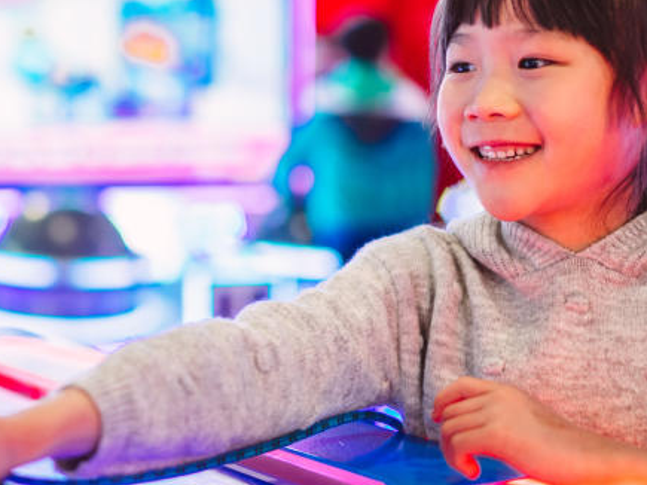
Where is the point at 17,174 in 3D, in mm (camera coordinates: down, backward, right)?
(-141, -2469, -638)

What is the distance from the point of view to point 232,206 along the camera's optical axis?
3.26 metres

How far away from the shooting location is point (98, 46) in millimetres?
2572

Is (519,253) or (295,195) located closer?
(519,253)

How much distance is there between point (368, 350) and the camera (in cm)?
89

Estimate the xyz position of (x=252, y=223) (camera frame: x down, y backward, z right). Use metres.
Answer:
(-0.06, -3.89, -0.23)

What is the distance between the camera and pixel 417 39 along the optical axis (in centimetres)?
623

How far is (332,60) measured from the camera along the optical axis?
14.6 ft

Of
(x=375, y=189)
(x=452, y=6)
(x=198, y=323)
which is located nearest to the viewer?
(x=198, y=323)

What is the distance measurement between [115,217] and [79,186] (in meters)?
0.55

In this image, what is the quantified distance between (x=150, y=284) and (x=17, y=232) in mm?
321

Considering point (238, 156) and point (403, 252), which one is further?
point (238, 156)

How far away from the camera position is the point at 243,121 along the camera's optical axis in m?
2.80

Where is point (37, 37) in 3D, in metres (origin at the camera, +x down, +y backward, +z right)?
(-0.43, -2.49, -0.60)

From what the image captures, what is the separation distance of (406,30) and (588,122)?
562cm

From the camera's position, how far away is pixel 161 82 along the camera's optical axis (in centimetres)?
266

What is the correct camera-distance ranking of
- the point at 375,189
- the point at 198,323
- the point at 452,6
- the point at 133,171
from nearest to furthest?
the point at 198,323 < the point at 452,6 < the point at 133,171 < the point at 375,189

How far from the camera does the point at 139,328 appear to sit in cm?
267

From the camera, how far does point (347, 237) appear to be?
3.28 metres

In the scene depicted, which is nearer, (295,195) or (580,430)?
(580,430)

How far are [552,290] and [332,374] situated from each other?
0.18 meters

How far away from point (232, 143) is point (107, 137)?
324mm

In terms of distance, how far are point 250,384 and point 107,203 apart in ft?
7.83
